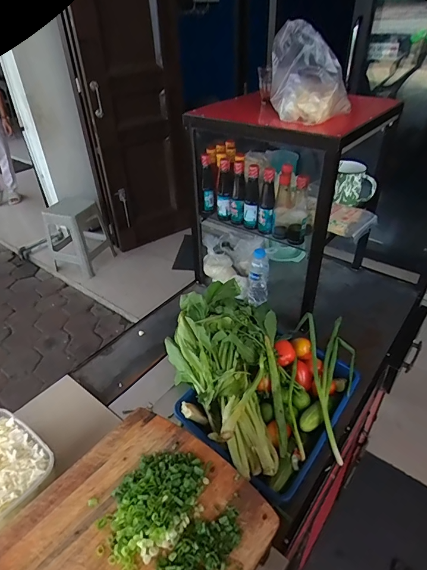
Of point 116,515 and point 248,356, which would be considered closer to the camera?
point 116,515

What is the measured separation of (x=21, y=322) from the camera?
7.886 ft

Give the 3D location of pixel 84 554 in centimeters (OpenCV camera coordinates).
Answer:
(-16.1, 33.5, 44.9)

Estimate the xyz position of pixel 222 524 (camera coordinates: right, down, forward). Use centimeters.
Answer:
(1.1, 30.9, 46.6)

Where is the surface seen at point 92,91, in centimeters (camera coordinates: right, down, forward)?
(-73.1, -117.0, 218.2)

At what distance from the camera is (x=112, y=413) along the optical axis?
78.4cm

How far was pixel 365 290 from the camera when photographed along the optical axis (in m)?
1.103

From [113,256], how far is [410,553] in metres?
2.486

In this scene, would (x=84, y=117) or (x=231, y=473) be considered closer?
(x=231, y=473)

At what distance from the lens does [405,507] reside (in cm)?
140.1

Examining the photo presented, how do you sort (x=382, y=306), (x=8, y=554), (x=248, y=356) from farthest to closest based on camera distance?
1. (x=382, y=306)
2. (x=248, y=356)
3. (x=8, y=554)

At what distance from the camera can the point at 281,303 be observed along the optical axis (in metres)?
1.033

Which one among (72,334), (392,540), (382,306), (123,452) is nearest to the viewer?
(123,452)

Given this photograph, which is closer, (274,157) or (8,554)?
(8,554)

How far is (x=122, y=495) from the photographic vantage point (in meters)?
0.495

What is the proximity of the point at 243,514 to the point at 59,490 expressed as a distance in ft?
0.857

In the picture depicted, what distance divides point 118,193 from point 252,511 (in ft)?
8.137

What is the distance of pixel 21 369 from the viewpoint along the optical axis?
2.073m

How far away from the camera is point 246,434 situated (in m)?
0.645

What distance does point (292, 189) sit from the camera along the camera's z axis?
795 millimetres

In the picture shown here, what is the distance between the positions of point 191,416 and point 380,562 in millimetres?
1166

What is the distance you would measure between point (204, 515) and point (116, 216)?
2508 millimetres

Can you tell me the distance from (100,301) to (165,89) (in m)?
1.504
